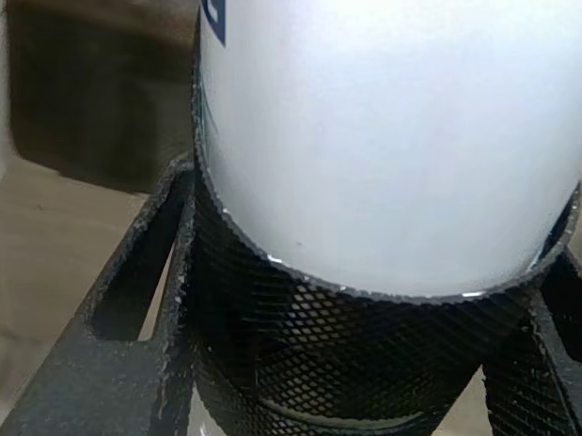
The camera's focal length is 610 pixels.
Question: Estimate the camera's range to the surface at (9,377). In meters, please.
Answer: 0.557 meters

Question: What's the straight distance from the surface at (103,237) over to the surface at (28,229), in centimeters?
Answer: 6.1 centimeters

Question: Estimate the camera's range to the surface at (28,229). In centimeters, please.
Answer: 46.1 centimeters

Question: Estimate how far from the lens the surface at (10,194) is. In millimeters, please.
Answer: 434 millimeters

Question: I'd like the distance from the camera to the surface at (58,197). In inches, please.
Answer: 17.0 inches

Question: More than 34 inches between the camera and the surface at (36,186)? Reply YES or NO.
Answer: NO

